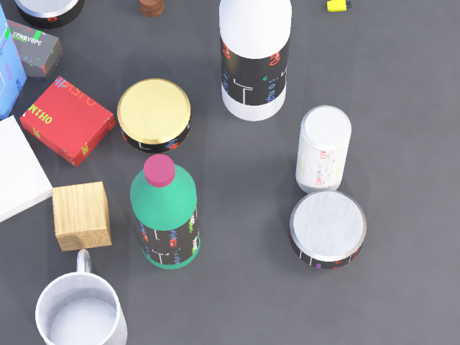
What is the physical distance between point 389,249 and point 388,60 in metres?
0.24

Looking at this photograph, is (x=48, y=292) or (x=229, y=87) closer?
(x=48, y=292)

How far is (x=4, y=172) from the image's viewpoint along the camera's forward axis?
1.32 m

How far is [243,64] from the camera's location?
1243 mm

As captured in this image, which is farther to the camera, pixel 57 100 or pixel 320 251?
pixel 57 100

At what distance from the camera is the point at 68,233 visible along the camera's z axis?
125.5 centimetres

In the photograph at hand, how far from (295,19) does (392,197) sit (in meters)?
0.26

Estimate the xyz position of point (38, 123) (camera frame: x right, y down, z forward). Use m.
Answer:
(-0.221, -0.057, 1.335)

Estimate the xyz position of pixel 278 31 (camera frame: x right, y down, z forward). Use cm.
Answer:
(5.0, -14.5, 119.6)

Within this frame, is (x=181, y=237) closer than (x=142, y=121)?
Yes

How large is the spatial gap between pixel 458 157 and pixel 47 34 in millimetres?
505

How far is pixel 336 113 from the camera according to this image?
1219 mm

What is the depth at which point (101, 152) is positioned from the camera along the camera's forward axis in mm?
1351

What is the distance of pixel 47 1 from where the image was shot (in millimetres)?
1393

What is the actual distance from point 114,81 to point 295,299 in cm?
34.5

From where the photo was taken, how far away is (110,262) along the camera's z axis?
1296 mm

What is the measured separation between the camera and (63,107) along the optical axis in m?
1.34
